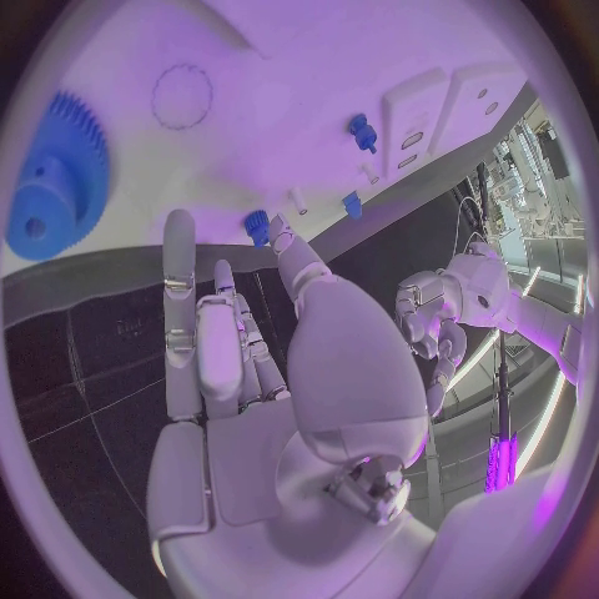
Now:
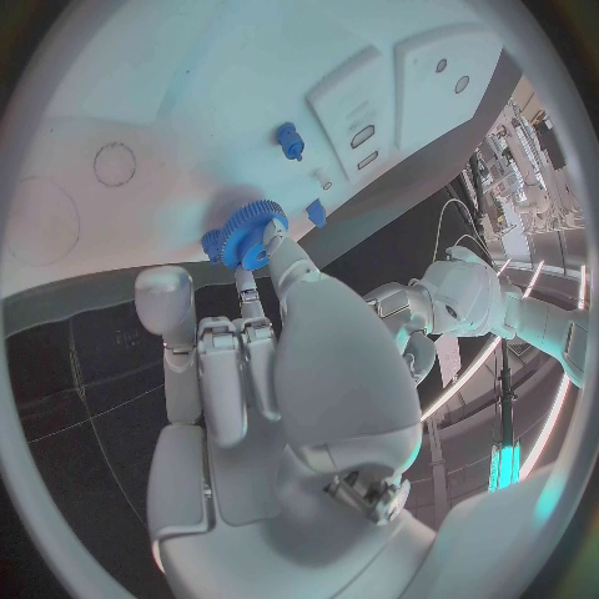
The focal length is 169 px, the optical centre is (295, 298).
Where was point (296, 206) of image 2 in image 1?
[336, 196]
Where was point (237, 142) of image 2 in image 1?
[319, 121]
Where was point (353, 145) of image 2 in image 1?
[403, 146]
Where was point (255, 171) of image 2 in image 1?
[320, 155]
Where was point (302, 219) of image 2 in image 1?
[338, 208]
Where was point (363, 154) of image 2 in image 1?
[406, 155]
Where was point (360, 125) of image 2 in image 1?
[414, 131]
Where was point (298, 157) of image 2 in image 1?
[372, 150]
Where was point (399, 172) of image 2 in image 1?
[423, 173]
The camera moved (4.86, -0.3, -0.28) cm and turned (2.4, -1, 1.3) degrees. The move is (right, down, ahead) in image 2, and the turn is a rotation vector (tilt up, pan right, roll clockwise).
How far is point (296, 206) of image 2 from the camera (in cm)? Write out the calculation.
In image 1: (336, 196)
Lens distortion: too large to triangulate
Estimated depth ≈ 18.9 cm
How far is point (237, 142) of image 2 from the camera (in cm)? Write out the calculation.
In image 1: (319, 121)
Lens distortion: too large to triangulate
Estimated depth ≈ 8.3 cm
